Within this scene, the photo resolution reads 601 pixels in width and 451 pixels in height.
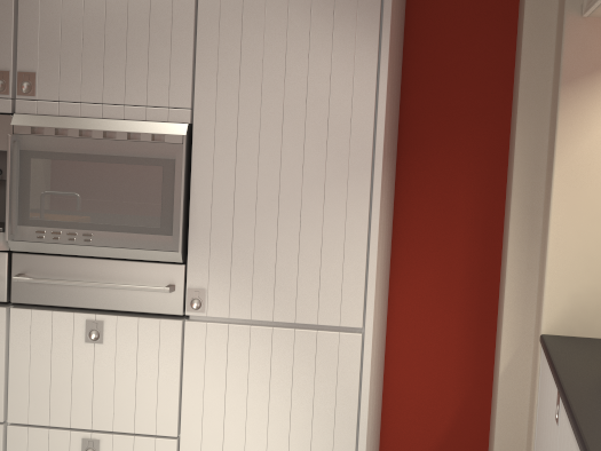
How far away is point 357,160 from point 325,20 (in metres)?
0.48

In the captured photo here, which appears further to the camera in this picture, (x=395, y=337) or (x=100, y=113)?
(x=395, y=337)

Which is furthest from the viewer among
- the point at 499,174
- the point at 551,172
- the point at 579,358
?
the point at 499,174

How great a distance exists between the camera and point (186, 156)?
346 centimetres

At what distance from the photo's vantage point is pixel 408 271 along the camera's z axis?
163 inches

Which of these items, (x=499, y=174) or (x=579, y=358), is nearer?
(x=579, y=358)

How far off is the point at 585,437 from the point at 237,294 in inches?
61.2

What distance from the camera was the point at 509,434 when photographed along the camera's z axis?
369 cm

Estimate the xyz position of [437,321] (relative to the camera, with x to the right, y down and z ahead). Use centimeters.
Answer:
(56, 39, 413)

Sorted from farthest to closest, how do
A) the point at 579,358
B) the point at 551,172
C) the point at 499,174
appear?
the point at 499,174 → the point at 551,172 → the point at 579,358

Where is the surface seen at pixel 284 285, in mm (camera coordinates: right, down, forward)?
(-53, 204, 3463)

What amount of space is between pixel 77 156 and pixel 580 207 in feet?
5.60

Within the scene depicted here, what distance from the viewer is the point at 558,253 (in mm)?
3337

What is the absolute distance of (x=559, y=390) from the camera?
8.77 ft

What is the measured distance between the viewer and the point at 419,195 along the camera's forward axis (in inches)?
161

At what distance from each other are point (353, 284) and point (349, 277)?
0.09ft

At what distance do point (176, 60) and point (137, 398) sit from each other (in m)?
1.18

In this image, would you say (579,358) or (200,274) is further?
(200,274)

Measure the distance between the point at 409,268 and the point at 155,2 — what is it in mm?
1475

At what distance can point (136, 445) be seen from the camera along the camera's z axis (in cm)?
360

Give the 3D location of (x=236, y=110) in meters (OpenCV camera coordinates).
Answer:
(-0.21, -0.39, 3.43)

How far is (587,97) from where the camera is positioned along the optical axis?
3.28 m

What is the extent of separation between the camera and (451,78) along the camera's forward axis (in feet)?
13.2
